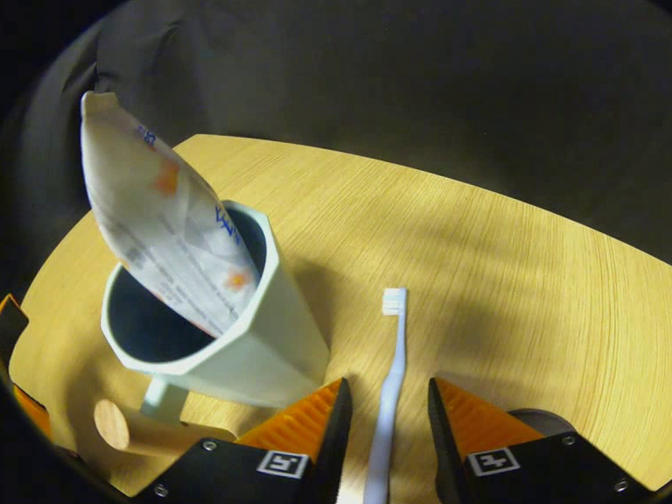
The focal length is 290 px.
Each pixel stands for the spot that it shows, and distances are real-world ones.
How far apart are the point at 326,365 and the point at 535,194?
23.9 cm

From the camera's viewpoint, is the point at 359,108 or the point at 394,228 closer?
the point at 394,228

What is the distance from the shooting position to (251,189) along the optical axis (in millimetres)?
281

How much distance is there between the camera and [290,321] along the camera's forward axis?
0.092 m

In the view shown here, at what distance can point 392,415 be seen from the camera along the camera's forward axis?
12.0 centimetres

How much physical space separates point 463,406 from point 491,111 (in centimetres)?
23.2

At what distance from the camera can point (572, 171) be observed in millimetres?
161

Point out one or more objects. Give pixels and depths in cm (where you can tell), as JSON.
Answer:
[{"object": "cup", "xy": [233, 349]}, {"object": "toothbrush", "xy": [386, 401], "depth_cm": 12.5}, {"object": "bench", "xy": [566, 287], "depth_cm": 15.1}, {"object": "toothpaste", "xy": [163, 226]}, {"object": "wooden knob", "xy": [110, 425]}]

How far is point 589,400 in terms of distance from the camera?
3.66 inches

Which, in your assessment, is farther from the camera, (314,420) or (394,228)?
(394,228)

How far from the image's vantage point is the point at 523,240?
7.29 inches

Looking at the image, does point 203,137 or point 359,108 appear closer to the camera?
point 359,108

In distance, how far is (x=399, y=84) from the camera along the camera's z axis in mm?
201

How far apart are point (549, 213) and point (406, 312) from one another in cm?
18.0

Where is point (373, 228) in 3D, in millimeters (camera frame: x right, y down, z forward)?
(29, -21, 215)

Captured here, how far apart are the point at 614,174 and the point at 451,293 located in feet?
0.604

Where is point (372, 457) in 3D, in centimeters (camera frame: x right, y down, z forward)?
(1.2, 11.7, 10.4)

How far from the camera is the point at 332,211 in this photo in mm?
235
